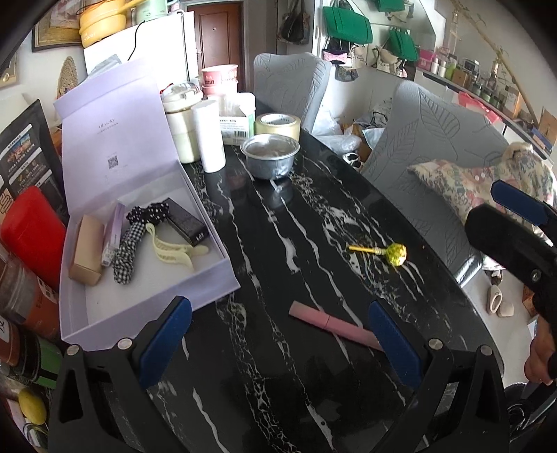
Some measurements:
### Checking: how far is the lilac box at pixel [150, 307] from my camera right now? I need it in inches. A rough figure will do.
It's 7 in away.

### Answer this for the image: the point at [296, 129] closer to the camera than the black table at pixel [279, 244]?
no

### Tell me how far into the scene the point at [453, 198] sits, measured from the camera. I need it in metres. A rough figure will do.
It's roughly 0.28 m from the lens.

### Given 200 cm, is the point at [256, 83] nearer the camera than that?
yes

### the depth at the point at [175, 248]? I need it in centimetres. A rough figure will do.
It's about 24 cm away.

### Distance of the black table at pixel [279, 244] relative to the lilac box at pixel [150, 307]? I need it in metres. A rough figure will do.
Around 0.17 m, point to point.

